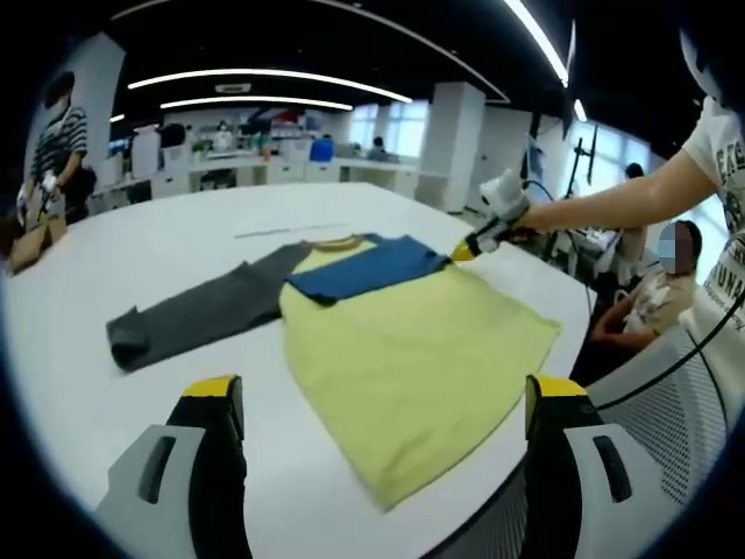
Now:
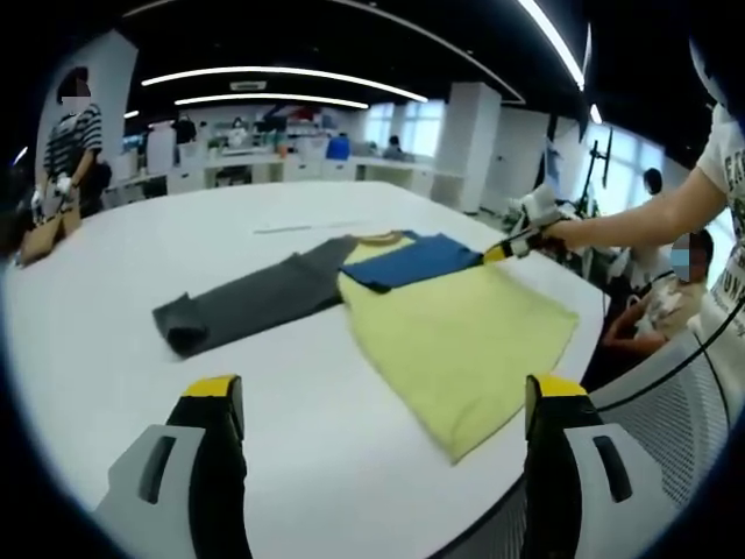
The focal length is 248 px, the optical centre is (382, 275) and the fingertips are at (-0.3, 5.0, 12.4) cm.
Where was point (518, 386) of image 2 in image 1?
[487, 405]
